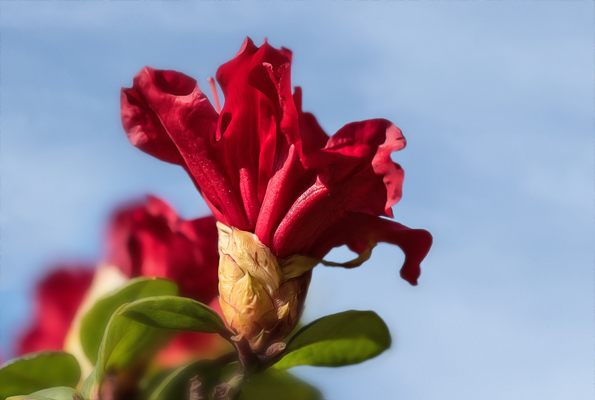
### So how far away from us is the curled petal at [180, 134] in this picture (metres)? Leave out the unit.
0.170

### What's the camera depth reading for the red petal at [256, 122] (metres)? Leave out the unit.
0.171

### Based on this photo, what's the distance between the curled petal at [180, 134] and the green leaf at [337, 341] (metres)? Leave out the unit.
0.052

